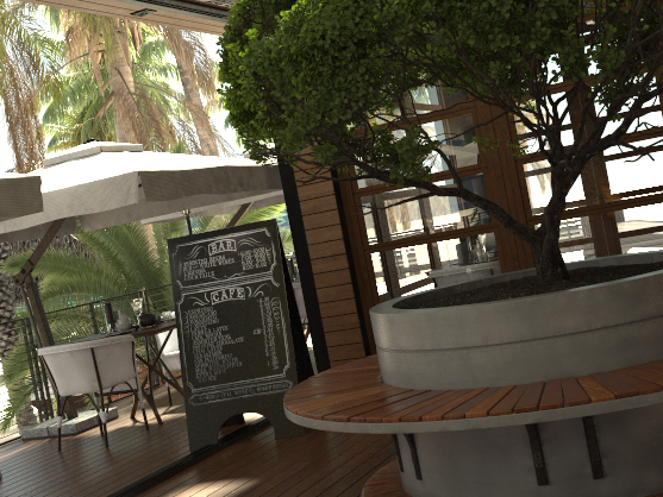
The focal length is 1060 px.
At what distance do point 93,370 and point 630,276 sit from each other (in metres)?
4.36

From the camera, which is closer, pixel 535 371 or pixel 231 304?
pixel 535 371

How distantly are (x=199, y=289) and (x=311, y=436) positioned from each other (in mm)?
1251

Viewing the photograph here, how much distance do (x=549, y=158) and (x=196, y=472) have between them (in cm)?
315

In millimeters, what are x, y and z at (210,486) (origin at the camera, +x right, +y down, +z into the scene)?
(-660, 1296, 5709)

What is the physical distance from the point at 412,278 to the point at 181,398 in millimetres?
2586

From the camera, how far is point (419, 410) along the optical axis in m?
3.98

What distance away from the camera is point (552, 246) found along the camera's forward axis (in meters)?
4.56

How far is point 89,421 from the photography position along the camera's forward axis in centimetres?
862

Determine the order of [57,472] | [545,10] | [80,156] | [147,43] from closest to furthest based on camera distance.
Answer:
[545,10]
[57,472]
[80,156]
[147,43]

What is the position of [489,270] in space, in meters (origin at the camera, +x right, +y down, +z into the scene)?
(1.18, 0.16, 7.93)

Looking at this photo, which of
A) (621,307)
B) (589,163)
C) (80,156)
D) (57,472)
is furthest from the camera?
(80,156)

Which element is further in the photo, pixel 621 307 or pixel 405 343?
pixel 405 343

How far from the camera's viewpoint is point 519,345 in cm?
415

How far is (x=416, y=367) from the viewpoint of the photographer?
4.46 m

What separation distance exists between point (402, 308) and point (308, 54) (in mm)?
1734

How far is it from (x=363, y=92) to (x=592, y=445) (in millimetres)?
1630

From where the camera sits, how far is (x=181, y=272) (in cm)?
706

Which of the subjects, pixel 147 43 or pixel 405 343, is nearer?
pixel 405 343

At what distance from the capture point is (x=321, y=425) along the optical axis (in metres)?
4.25

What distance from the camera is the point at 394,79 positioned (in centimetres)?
569

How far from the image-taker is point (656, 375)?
12.6 feet

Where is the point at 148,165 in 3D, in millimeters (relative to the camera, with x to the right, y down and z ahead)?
(-1288, -581, 7358)
